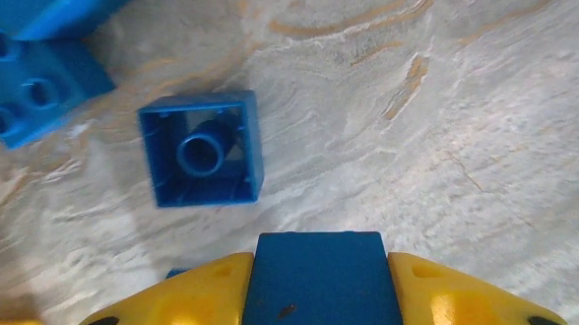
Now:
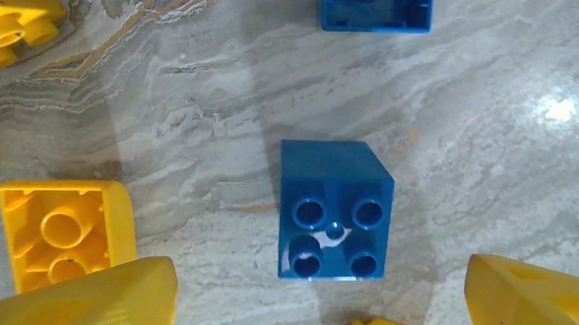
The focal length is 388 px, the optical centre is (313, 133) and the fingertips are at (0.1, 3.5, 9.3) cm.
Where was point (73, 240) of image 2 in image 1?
out of view
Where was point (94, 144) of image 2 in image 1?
[10, 281]
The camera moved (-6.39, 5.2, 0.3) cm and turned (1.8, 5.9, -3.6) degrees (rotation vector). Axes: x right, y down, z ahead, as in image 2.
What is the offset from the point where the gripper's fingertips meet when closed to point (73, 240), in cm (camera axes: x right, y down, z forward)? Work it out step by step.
In image 1: out of view, so can't triangulate
Estimated depth ≈ 12.2 cm
Right of the camera ≈ -7.7 cm
Down from the camera ≈ 3.4 cm
Offset = (right, down, depth) − fingertips = (-7.7, 3.4, 12.2) − (0.1, 3.5, 9.3) = (-7.8, -0.1, 2.9) cm
Between the fingers? no
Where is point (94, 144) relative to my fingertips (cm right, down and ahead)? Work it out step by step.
In image 1: (10, 281)
Lens distortion: small
With the camera's turn undone = (10, 281) rotated by (-1.8, -5.9, 3.6) degrees = (-75, 287)
Disparity in x = -75 − 94 = -169 px
Pixels from centre = -75 − 313 = -388 px
Depth = (focal length × move right − pixels from centre × move ahead) / disparity = (388 × (-6.39) − (-388) × 0.3) / (-169) = (-2479.32 − (-116.4)) / (-169) = -2362.92 / (-169) = 14.0 cm
Right of the camera = (x − centre x) × depth / focal length = (94 − 313) × 14.0 / 388 = -7.9 cm
Down from the camera = (y − centre y) × depth / focal length = (144 − 133) × 14.0 / 388 = 0.4 cm
Offset = (right, down, depth) − fingertips = (-7.9, 0.4, 14.0) − (0.1, 3.5, 9.3) = (-8.0, -3.1, 4.7) cm
Between the fingers? no
